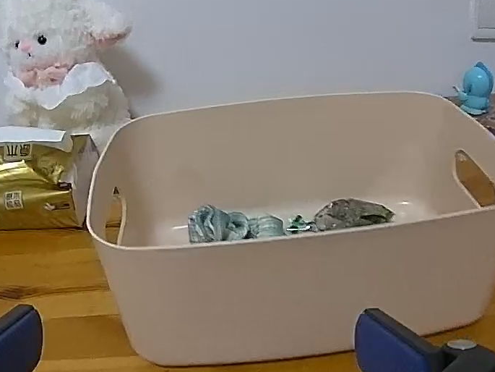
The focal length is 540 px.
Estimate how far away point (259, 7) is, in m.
0.699
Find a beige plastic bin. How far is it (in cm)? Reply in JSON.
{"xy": [273, 298], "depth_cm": 32.7}
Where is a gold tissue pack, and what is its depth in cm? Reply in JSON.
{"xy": [24, 177], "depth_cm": 55.5}
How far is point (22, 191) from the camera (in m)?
0.548
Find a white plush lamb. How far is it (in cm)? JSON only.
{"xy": [56, 82], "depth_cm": 60.6}
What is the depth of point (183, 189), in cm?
51.7
